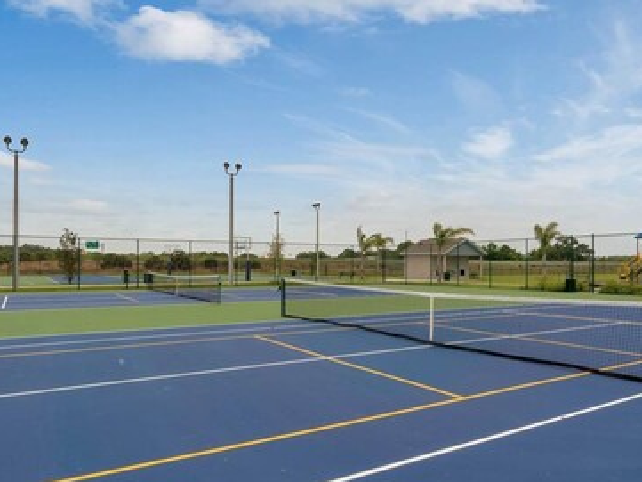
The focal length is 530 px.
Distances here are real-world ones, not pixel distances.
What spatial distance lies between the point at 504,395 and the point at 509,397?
0.38ft

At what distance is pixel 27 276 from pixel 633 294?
47915 millimetres

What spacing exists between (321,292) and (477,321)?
1366 centimetres

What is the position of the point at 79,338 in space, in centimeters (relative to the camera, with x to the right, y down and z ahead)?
(-572, 242, 1375)

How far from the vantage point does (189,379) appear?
893cm

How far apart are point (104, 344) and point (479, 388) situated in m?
8.91

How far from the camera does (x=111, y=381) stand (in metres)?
8.92

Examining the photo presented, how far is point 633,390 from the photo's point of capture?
24.0 ft

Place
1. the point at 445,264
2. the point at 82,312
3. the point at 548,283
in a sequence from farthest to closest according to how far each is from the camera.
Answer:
the point at 445,264, the point at 548,283, the point at 82,312

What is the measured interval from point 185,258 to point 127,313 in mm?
29176

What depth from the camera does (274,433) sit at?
601 cm

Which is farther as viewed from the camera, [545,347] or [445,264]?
[445,264]

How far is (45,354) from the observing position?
11.6m

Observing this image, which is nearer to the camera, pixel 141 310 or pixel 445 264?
pixel 141 310

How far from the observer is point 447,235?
52750 mm

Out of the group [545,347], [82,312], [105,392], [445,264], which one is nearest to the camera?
[105,392]

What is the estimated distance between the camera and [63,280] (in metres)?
44.0

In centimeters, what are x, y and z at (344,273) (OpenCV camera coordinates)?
(248, 324, 5186)

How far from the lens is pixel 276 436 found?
588cm

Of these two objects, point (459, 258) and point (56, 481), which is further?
point (459, 258)

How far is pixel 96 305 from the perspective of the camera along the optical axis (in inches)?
906

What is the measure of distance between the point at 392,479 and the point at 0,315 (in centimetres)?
1844

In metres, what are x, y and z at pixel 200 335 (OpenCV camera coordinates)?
(-2.98, 2.44, 14.06)
